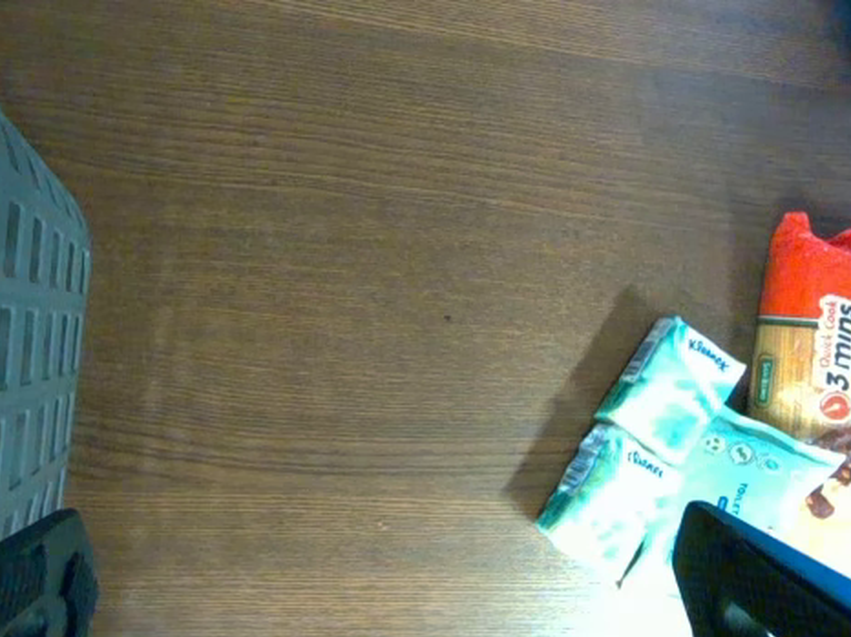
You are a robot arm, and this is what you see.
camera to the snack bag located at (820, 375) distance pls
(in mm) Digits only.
363
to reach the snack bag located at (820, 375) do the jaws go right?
Yes
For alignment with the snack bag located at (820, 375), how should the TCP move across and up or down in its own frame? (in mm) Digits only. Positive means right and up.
268, -113
